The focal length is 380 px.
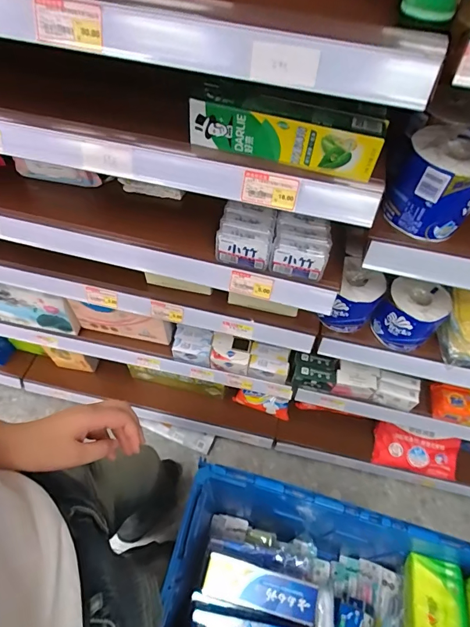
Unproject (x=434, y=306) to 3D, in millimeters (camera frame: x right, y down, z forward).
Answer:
(356, -13, 672)

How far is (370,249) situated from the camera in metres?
0.523

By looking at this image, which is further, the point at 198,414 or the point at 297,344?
the point at 198,414

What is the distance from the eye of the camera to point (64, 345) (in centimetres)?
104.6

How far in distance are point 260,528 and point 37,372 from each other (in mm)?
929

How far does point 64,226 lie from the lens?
24.87 inches

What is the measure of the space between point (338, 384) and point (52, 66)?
830mm

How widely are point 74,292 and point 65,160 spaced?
1.150ft

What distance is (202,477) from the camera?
2.108 feet

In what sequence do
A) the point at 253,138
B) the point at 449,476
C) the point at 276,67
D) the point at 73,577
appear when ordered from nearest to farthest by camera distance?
the point at 73,577, the point at 276,67, the point at 253,138, the point at 449,476

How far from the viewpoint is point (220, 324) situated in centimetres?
77.7

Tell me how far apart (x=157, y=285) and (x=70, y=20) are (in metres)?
0.474

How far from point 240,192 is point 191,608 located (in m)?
0.671

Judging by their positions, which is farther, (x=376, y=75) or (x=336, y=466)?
(x=336, y=466)

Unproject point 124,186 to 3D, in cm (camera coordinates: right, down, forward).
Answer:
(-20.1, -23.1, 68.7)

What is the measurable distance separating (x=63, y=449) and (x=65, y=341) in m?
0.731

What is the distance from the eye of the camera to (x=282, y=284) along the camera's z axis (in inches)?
23.82

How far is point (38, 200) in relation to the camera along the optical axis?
2.448ft

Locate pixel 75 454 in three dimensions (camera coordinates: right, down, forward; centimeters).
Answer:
(-16.0, 14.2, 37.9)

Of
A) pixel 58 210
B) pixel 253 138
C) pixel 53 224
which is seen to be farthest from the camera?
pixel 58 210

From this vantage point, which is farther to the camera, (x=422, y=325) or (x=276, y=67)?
(x=422, y=325)

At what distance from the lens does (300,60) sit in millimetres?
356

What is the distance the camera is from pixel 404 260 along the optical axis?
52.6 cm
